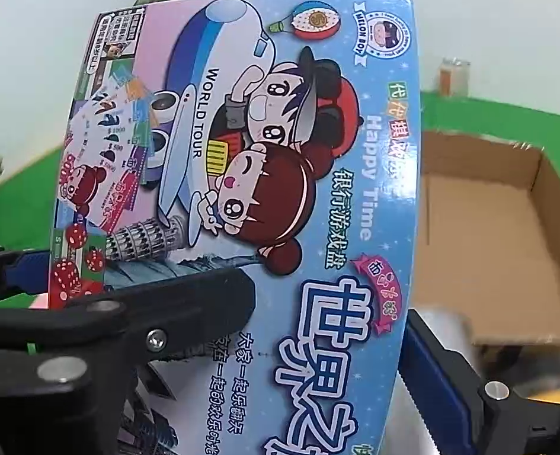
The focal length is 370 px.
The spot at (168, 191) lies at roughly 107 millimetres from the camera.
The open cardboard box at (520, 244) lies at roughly 333 millimetres from the camera.
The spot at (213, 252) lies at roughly 103 millimetres from the camera.
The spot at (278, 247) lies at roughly 101 millimetres from the camera.
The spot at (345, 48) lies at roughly 100 millimetres from the camera.
